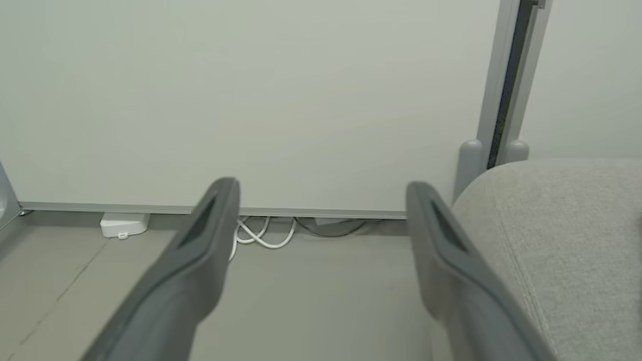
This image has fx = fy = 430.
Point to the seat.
[579, 277]
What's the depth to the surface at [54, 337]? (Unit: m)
0.702
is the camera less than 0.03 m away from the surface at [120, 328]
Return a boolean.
False
